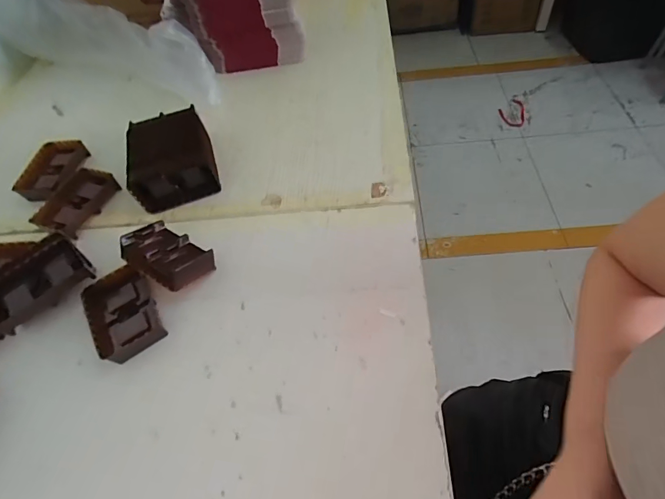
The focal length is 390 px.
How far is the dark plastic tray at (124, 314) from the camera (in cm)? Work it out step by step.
Edges: (106, 274), (135, 355)
Real span ~ 9.1 cm
Span in the image = sqrt((135 - 106)**2 + (355 - 274)**2) = 86 px
Depth = focal length * real span / span in the image = 390 * 9.1 / 86 = 41.3 cm
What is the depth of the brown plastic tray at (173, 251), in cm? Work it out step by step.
Edges: (126, 233), (199, 278)
Real span ~ 9.8 cm
Span in the image = sqrt((199 - 126)**2 + (278 - 233)**2) = 86 px
Depth = focal length * real span / span in the image = 390 * 9.8 / 86 = 44.4 cm
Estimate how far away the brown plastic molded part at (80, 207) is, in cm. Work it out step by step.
Edges: (106, 172), (50, 230)
Real span ~ 10.5 cm
Span in the image = sqrt((106 - 50)**2 + (230 - 172)**2) = 81 px
Depth = focal length * real span / span in the image = 390 * 10.5 / 81 = 50.6 cm
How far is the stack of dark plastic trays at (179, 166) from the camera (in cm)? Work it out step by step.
Edges: (160, 113), (186, 204)
Real span ~ 12.8 cm
Span in the image = sqrt((186 - 160)**2 + (204 - 113)**2) = 95 px
Depth = focal length * real span / span in the image = 390 * 12.8 / 95 = 52.5 cm
